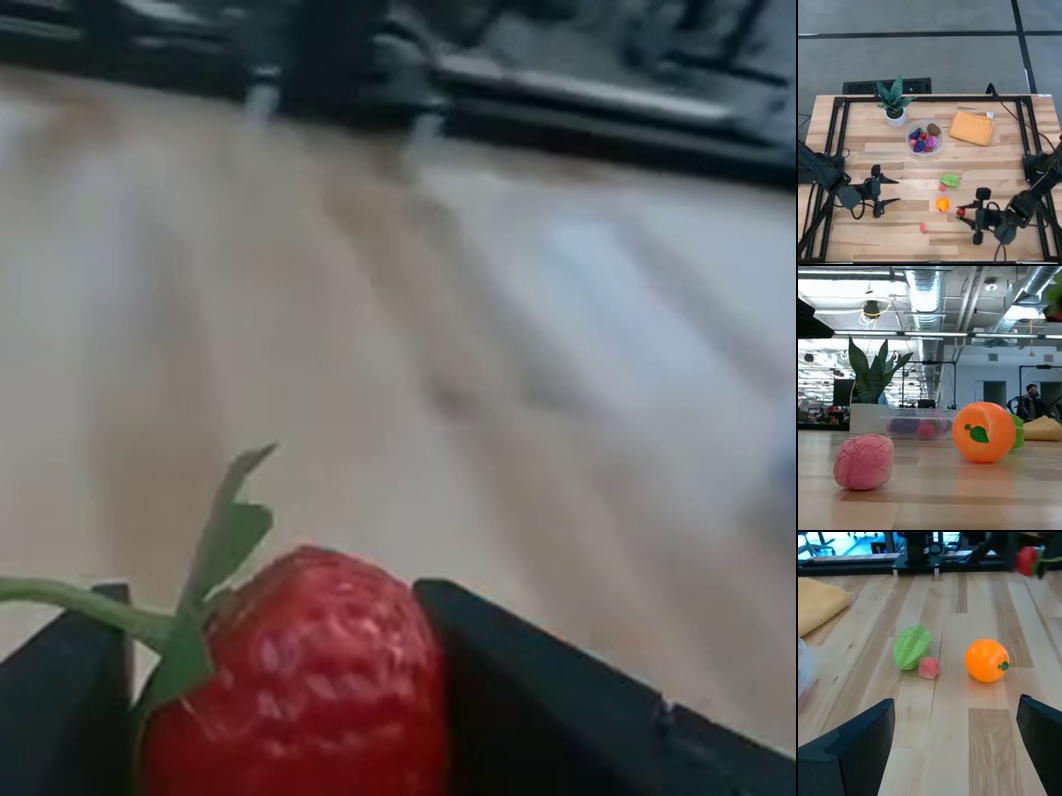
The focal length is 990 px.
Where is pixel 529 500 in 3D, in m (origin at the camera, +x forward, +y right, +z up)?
(0.356, 0.043, -0.035)

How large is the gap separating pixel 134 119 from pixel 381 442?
26.5cm

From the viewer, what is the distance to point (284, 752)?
0.084 m

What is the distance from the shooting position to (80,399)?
31.3 centimetres

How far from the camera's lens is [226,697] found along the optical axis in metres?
0.086

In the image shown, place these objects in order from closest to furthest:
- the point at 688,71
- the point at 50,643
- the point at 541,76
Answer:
the point at 50,643 → the point at 541,76 → the point at 688,71

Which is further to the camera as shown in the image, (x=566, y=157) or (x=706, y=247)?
(x=566, y=157)

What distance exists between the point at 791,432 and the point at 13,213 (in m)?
0.308

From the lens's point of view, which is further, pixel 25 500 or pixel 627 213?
pixel 627 213

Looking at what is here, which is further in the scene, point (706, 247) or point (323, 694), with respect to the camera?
point (706, 247)

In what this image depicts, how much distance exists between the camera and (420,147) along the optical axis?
0.609 meters

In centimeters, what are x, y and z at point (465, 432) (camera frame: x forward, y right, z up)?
(37.6, 2.3, -1.3)

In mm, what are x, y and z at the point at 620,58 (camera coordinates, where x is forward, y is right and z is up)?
(4698, 933, 1475)

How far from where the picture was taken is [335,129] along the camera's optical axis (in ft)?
1.946

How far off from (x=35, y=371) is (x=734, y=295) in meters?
0.389

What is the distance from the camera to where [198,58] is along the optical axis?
0.564 metres

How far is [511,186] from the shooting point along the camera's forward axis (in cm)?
60.2

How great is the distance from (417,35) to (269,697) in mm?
573

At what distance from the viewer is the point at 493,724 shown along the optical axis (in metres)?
0.084

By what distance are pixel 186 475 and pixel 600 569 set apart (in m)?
0.137

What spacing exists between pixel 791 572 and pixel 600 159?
15.07 inches

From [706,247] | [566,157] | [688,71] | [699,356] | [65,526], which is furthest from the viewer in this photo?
[688,71]

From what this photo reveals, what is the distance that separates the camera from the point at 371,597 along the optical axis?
0.095m
